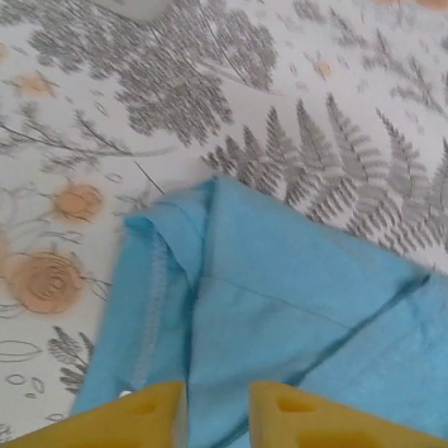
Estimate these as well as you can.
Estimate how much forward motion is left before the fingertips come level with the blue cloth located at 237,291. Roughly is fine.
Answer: 0.12 m
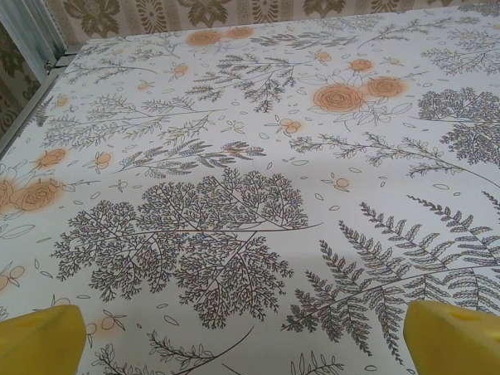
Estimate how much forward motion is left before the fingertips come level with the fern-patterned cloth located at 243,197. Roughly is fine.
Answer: 0.12 m
